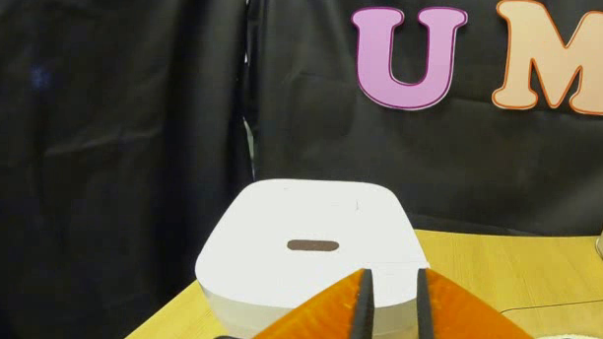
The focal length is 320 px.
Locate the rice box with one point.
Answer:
(574, 334)

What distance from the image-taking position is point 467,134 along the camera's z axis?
0.637 m

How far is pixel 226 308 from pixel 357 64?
0.674 metres

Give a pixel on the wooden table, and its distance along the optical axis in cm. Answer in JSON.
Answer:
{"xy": [501, 266], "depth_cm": 46.2}

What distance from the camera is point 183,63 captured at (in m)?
0.670

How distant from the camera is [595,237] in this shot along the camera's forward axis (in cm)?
46.9

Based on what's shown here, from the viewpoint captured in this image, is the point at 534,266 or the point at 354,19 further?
the point at 354,19

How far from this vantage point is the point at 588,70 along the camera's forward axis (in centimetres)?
43.2

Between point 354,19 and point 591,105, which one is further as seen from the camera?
point 354,19

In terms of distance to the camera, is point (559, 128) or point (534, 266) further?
point (559, 128)

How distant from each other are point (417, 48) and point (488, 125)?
263 mm

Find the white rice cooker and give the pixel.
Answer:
(308, 256)

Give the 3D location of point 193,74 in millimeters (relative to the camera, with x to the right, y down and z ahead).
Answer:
(-273, -241, 701)

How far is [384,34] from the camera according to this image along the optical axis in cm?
66.4

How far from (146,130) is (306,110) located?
403mm

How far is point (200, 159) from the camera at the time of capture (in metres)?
0.769

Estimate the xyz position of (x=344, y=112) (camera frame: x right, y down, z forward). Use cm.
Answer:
(10.5, -16.1, 77.4)

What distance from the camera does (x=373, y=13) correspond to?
66.1cm

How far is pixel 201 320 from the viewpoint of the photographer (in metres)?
0.387

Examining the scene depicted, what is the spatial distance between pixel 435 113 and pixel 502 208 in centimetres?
31.9
